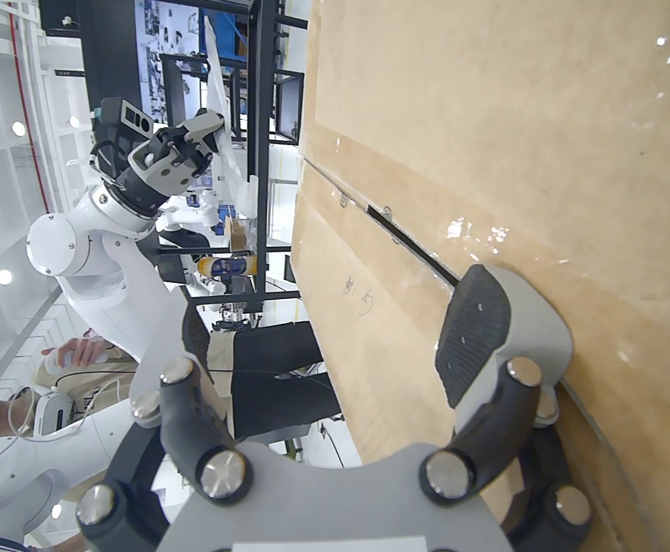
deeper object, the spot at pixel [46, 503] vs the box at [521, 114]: The spot at pixel [46, 503].
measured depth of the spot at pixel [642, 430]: 6 centimeters.
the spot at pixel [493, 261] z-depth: 10 centimeters.
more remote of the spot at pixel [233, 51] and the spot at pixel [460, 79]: The spot at pixel [233, 51].
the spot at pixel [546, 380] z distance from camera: 7 centimeters.
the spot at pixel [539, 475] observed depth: 7 centimeters.
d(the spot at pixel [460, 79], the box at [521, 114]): 3 centimeters.
